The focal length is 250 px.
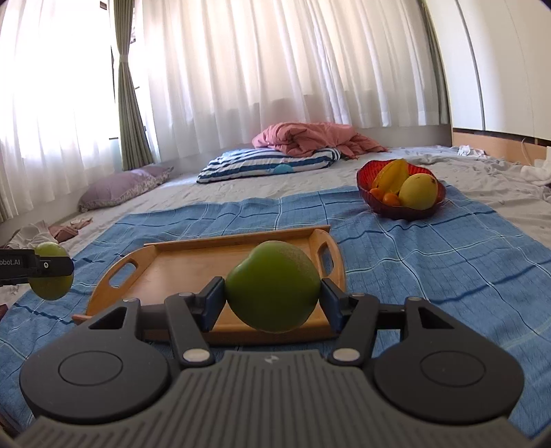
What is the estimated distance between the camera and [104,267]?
17.44 inches

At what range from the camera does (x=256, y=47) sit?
1.48m

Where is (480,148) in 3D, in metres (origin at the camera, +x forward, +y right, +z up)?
(1.067, 1.187, 0.400)

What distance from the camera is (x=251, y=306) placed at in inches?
4.81

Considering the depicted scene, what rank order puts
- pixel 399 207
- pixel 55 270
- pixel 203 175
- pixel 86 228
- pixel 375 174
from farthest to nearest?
pixel 203 175
pixel 86 228
pixel 375 174
pixel 399 207
pixel 55 270

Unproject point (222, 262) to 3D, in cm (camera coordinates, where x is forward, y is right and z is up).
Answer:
(42.3, -8.3, -7.3)

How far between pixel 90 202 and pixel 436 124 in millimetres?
2373

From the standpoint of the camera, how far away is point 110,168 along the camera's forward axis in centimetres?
151.1

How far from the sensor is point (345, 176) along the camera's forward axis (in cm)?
97.1

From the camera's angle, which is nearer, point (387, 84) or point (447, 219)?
point (447, 219)

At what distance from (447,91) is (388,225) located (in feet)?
5.15

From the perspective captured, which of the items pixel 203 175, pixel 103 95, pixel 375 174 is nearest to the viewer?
pixel 375 174

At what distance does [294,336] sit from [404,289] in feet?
0.48

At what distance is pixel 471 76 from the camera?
0.95 meters

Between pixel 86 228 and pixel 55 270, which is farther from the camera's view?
pixel 86 228

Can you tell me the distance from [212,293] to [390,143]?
1.84 metres

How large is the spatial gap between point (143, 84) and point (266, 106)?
3.210ft

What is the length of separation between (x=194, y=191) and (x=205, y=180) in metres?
0.17

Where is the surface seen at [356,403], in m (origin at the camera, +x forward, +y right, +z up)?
(0.040, 0.017, -0.037)

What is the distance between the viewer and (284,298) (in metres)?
0.12

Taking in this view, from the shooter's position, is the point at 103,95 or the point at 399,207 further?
the point at 103,95

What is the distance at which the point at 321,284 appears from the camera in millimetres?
126

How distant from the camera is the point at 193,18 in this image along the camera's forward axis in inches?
55.84
